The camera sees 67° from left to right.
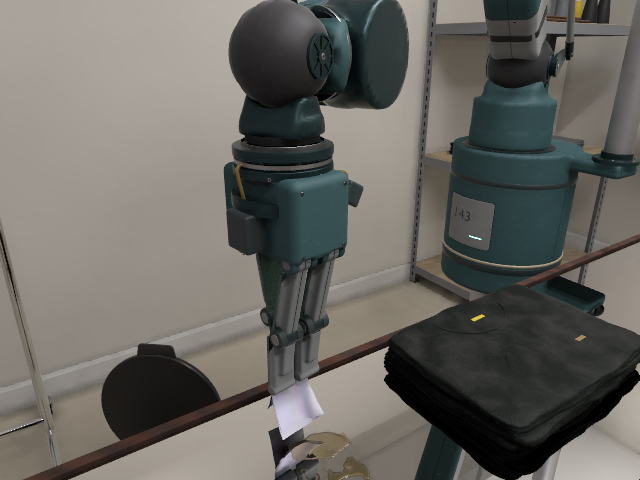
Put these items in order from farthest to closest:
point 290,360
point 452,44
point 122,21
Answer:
point 452,44
point 122,21
point 290,360

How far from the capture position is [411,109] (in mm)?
2214

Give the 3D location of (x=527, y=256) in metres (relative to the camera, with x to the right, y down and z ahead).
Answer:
(0.478, 0.038, 1.122)

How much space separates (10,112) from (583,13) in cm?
225.7

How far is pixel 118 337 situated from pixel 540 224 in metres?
1.456

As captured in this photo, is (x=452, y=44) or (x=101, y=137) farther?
(x=452, y=44)

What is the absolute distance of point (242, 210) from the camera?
0.417m

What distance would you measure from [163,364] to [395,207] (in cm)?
162.2

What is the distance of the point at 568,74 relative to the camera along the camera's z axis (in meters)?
2.766

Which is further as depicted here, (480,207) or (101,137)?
(101,137)

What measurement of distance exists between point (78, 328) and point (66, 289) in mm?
155

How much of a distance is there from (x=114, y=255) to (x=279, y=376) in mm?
1358

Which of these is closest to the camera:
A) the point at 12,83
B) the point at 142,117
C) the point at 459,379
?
the point at 459,379

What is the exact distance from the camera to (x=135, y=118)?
5.154 feet

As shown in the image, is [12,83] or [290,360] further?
[12,83]

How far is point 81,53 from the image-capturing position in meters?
1.432

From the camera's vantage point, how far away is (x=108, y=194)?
5.241 ft

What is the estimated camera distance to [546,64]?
3.382ft

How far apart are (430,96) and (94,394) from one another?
186.0 centimetres

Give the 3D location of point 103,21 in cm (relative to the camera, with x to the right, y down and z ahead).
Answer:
(-64.0, -64.5, 143.8)

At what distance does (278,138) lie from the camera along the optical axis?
39.5 cm

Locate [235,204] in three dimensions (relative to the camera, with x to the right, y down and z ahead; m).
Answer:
(-0.074, -0.031, 0.424)

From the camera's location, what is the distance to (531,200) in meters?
1.072
